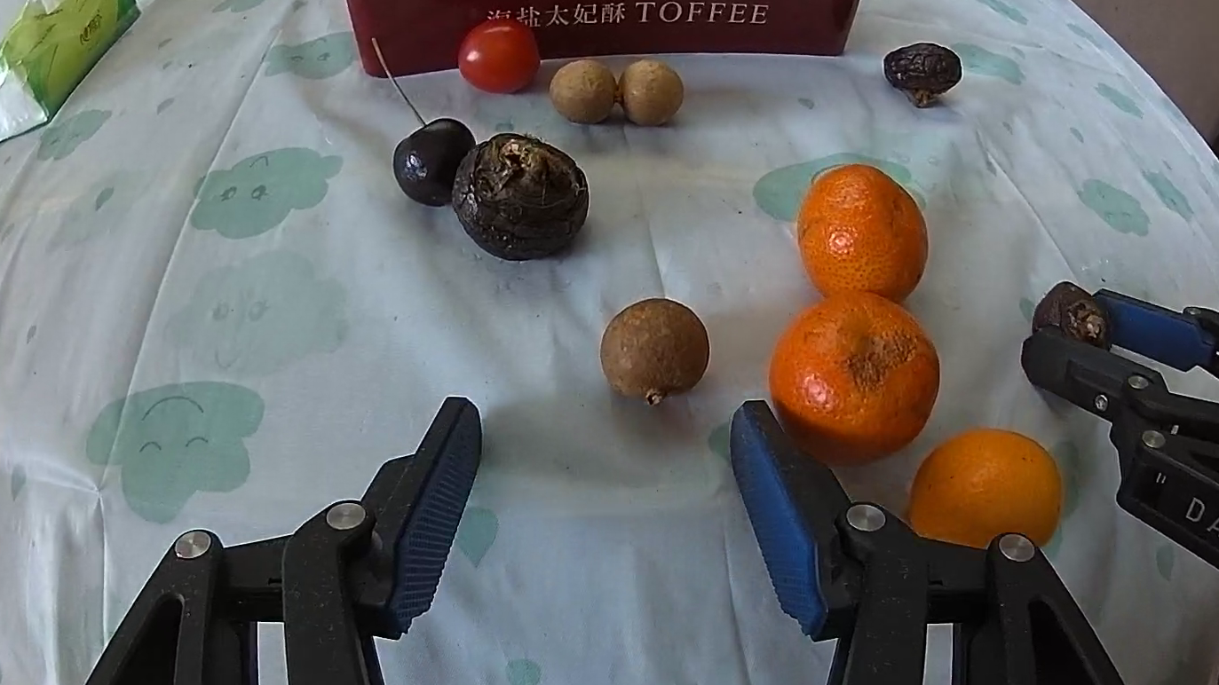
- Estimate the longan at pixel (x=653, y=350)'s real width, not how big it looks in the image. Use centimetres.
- Around 2.6 centimetres across.
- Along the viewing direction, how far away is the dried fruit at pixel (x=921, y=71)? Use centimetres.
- Maybe 20.6 centimetres.
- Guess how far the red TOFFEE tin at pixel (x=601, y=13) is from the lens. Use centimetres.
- It's 20.7 centimetres away.
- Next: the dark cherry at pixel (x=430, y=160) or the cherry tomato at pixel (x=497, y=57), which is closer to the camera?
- Closer: the dark cherry
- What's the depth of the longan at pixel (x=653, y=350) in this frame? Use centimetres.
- I'd say 11.9 centimetres.
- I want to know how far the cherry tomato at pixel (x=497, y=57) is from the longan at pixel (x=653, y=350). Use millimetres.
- ~127 millimetres
